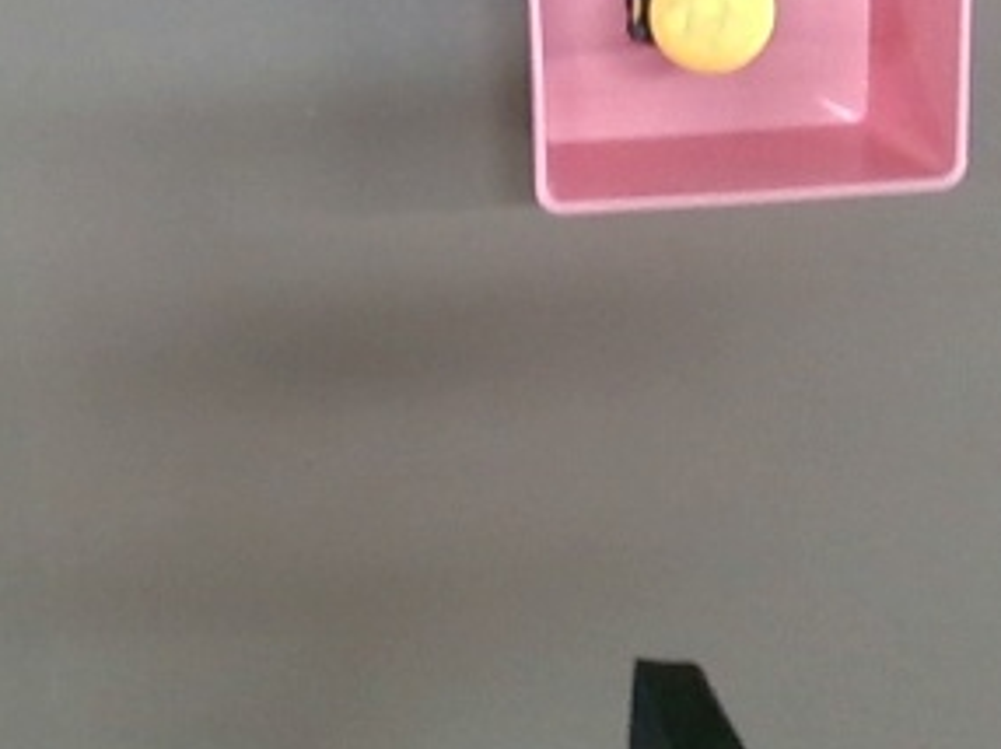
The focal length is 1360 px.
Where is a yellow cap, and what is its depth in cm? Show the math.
Location: (712, 12)
Edge pixels: (649, 10), (775, 10)
Size in pixels = 775 - 649 = 126 px
Real size: about 4.0 cm
Distance from the camera = focal length * real size / size in pixels = 1360 * 4.0 / 126 = 43.2 cm
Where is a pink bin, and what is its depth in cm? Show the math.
Location: (852, 106)
Edge pixels: (532, 49), (968, 22)
Size in pixels = sqrt((968 - 532)^2 + (49 - 22)^2) = 437 px
Real size: about 15.1 cm
Distance from the camera = focal length * real size / size in pixels = 1360 * 15.1 / 437 = 47.0 cm
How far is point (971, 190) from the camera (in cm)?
52.5
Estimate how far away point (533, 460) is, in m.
0.554
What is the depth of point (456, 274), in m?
0.536
